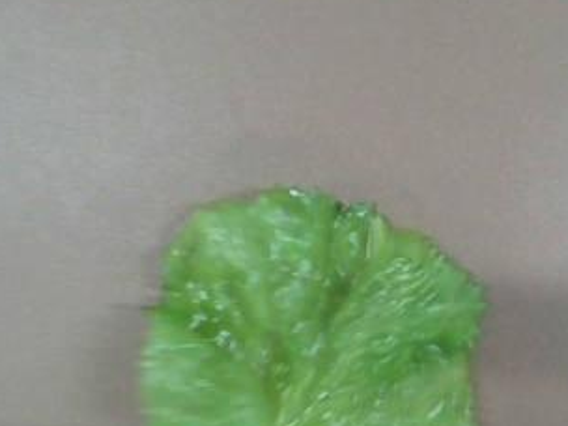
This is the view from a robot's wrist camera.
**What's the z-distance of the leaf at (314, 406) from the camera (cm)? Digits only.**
23.7

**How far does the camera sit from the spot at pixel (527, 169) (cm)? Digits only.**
24.9

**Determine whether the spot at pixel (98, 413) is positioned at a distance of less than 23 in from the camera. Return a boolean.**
True

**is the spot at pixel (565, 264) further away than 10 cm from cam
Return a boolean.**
True

